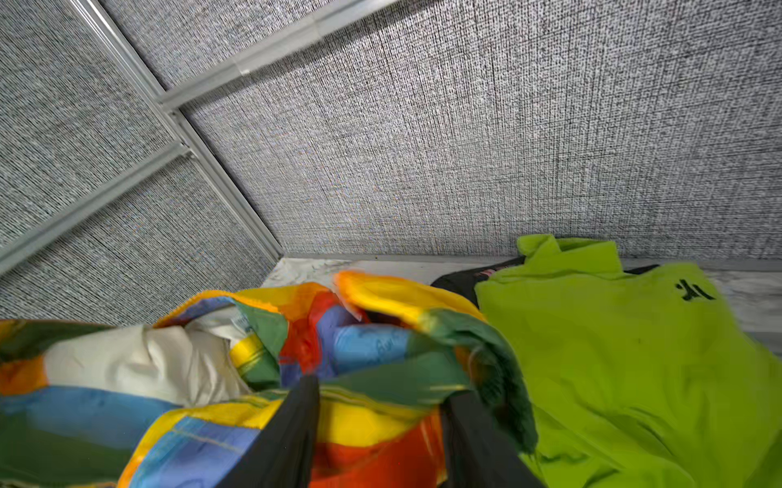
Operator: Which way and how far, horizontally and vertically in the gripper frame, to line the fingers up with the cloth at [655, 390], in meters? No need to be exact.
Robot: Go 0.26 m right and 0.15 m down.
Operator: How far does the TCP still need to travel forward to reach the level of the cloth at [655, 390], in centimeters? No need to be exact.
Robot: Around 11 cm forward.
